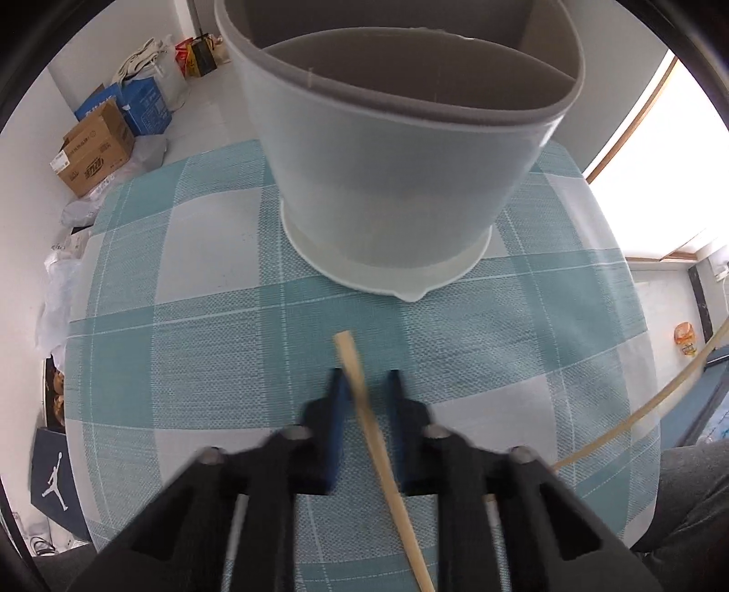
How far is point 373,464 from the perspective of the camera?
0.118 meters

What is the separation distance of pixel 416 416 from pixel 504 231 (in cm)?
13.8

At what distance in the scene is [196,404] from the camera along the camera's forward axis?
123 millimetres

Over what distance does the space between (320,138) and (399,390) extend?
92mm

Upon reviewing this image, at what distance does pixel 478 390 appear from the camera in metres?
0.132

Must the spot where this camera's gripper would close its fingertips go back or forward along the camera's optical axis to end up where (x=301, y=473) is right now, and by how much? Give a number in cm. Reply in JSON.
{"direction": "back", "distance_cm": 6.4}

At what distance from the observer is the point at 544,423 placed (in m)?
0.125

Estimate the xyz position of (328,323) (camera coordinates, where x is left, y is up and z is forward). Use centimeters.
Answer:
(1.8, -0.6, 14.1)

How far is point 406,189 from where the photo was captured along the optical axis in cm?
7.7

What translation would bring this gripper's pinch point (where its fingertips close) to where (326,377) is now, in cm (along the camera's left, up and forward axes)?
(1.8, 0.3, 0.2)

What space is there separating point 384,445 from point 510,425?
0.068 metres

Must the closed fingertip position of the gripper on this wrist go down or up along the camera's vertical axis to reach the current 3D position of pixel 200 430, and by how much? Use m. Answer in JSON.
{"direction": "down", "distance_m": 0.027}

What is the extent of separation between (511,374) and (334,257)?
11.3 centimetres

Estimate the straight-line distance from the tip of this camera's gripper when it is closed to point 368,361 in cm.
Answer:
1.2

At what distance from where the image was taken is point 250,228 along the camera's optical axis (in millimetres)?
157

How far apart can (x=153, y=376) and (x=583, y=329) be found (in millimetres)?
267

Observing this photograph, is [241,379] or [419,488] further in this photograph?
[241,379]

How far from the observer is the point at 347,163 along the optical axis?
70 millimetres

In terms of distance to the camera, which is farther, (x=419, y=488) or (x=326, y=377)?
(x=326, y=377)

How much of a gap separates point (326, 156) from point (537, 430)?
0.162 m

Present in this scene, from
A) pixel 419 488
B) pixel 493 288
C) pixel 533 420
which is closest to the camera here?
pixel 419 488

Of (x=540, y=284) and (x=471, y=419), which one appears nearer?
(x=471, y=419)

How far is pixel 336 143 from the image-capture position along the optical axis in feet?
0.210

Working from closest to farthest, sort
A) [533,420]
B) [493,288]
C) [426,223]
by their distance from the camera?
1. [426,223]
2. [533,420]
3. [493,288]

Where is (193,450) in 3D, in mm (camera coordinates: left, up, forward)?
(89, -73, 114)

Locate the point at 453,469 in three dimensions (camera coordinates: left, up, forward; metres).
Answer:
(-0.023, -0.042, 0.063)

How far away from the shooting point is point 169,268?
0.146 m
